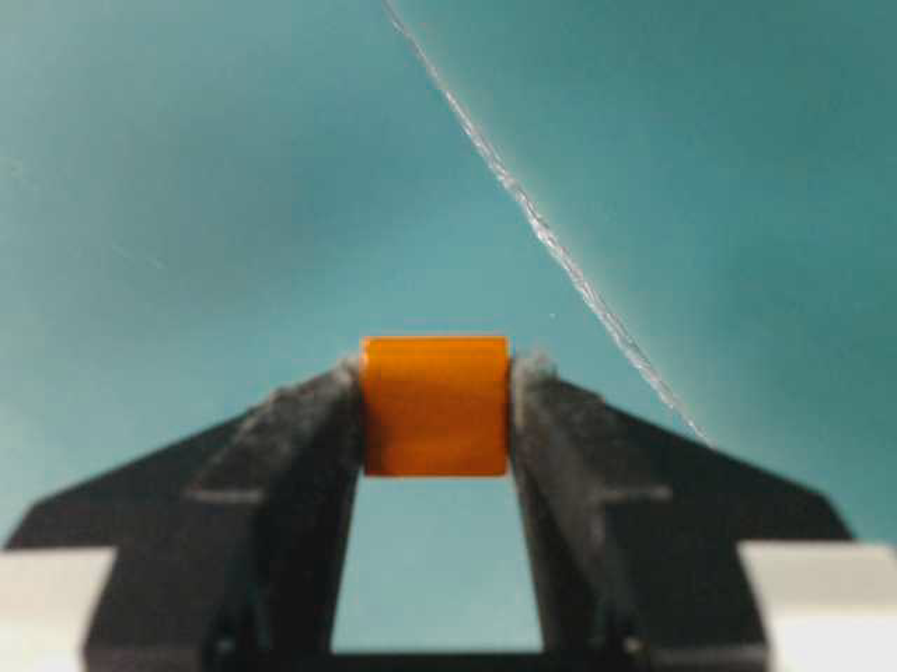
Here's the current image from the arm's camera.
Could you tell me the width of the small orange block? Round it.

2 cm.

